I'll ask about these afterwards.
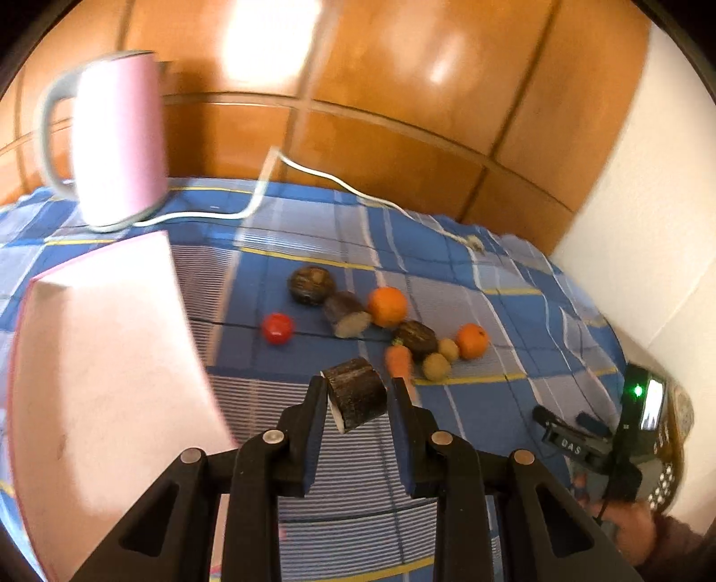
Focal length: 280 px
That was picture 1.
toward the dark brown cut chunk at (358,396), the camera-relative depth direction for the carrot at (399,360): closer
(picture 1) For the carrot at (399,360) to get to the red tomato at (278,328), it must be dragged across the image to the left.
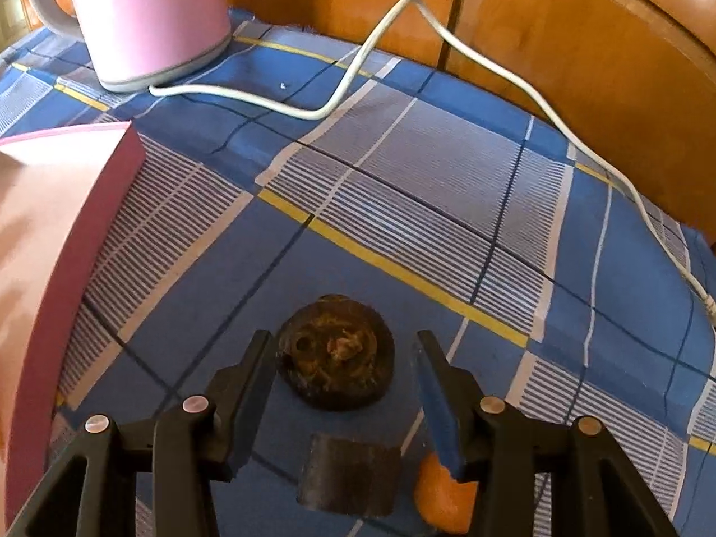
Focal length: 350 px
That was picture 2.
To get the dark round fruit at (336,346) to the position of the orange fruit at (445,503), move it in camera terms 37mm right, 51mm down and 34mm back.
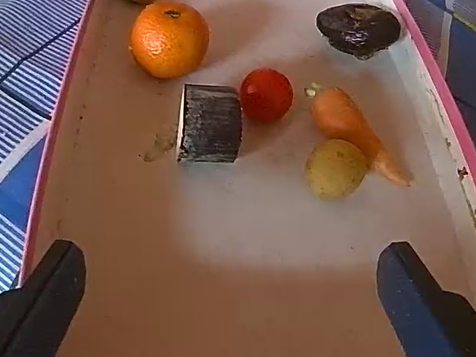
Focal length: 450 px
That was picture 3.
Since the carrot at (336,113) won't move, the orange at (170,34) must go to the right in the image to meet it.
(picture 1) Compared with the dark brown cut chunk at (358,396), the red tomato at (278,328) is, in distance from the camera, farther.
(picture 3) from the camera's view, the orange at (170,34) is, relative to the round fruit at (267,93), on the left.
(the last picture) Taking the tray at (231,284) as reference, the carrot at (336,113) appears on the right side in the photo.
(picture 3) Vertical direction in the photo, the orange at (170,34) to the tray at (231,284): down.
